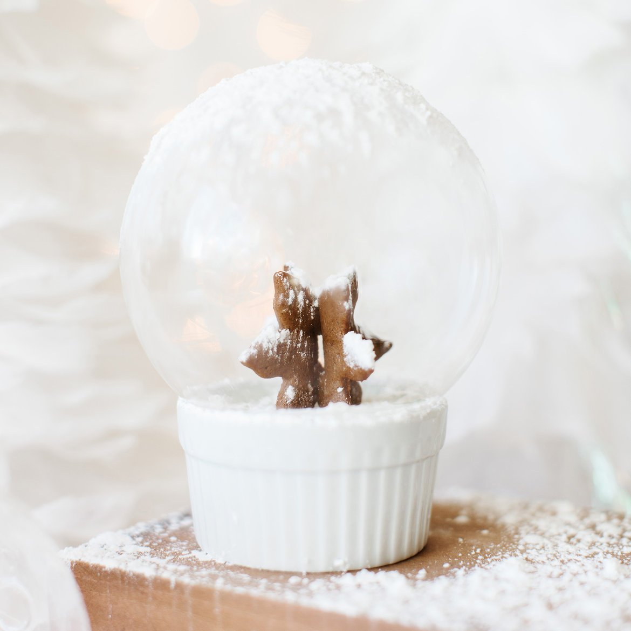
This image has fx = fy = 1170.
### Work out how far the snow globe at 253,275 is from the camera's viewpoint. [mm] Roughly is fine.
383 mm

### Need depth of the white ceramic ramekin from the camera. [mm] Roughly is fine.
367 mm

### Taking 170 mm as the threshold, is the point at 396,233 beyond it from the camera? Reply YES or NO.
YES

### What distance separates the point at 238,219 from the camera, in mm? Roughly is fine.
376 mm

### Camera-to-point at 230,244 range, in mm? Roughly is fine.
377 mm

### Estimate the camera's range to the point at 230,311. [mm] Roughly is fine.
390 mm

